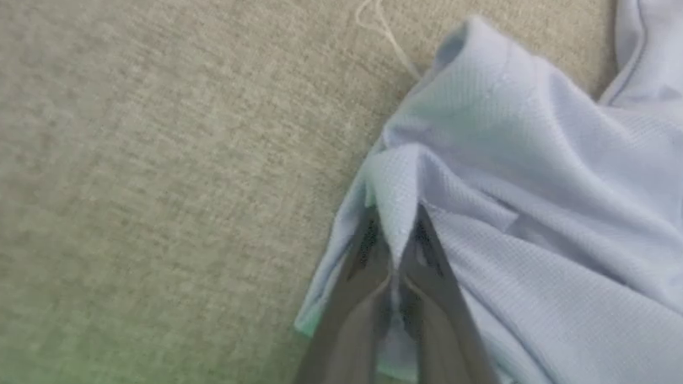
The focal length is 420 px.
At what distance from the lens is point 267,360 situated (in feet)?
0.274

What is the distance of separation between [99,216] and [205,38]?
0.042 meters

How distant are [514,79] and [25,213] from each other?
0.324ft

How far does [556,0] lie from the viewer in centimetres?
12.4

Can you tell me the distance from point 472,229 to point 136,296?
0.075 meters

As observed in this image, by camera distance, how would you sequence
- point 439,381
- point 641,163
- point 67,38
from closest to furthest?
point 439,381 < point 67,38 < point 641,163

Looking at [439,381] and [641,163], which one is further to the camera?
[641,163]

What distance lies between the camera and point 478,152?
0.100 metres

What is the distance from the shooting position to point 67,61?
0.271ft

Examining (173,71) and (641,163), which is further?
(641,163)

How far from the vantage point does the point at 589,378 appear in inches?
4.03

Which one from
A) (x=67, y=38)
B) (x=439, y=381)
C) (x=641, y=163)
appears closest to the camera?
(x=439, y=381)

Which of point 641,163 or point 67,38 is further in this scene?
point 641,163

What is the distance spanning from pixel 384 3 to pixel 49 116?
0.255 ft

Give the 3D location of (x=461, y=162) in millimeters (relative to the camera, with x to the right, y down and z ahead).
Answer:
(30, -8, 102)

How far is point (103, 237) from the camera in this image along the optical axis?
0.079 metres

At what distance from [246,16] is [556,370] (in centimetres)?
11.4

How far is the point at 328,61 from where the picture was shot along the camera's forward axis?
9.7 centimetres

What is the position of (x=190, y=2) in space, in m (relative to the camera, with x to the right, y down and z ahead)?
(-0.032, -0.041, 0.091)

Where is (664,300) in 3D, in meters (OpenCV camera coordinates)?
(0.096, 0.033, 0.113)

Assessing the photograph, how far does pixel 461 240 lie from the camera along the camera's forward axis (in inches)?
4.02

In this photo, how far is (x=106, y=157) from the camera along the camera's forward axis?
81 mm

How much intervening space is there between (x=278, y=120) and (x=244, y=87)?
0.033ft
